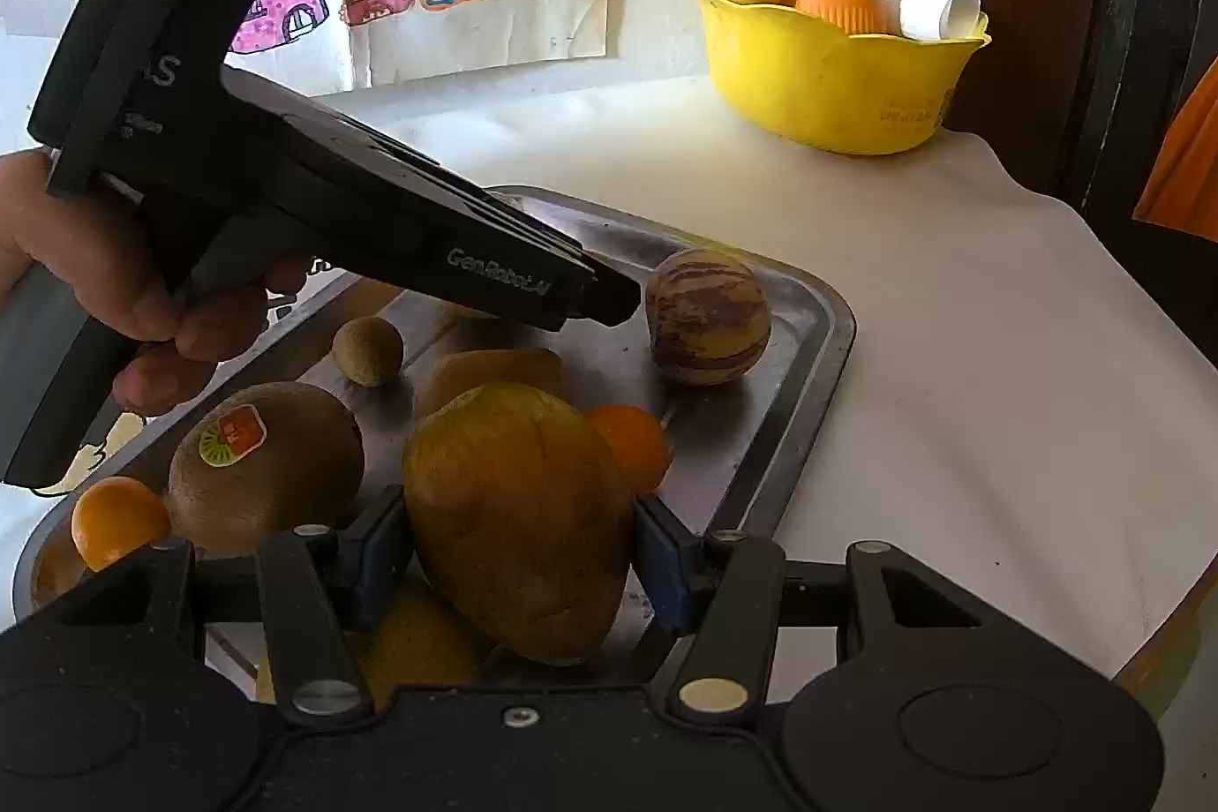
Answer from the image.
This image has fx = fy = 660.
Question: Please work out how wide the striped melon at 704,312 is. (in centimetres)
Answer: About 4.3 centimetres, judging by the image.

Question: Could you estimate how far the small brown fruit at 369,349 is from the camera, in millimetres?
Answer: 242 millimetres.

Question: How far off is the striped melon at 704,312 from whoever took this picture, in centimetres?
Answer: About 21.6 centimetres from the camera.

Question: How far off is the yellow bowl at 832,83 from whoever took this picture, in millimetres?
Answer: I'd estimate 324 millimetres.

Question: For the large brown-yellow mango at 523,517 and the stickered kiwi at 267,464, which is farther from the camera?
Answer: the stickered kiwi

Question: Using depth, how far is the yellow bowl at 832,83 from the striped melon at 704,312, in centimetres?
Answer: roughly 21.0 centimetres

